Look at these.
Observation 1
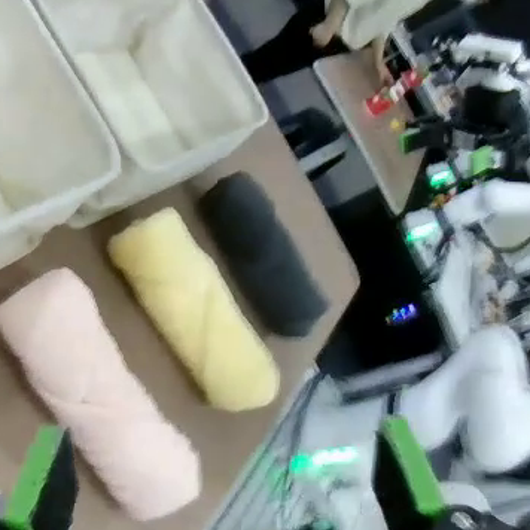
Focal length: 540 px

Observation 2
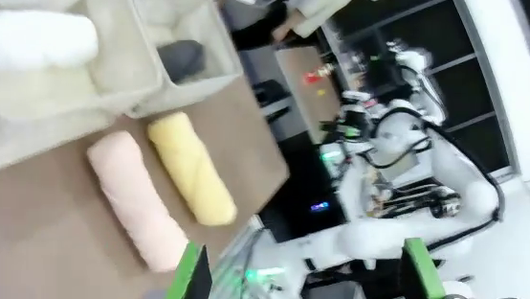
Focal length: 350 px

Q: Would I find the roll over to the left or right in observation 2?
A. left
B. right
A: A
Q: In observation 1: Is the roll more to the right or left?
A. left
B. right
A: A
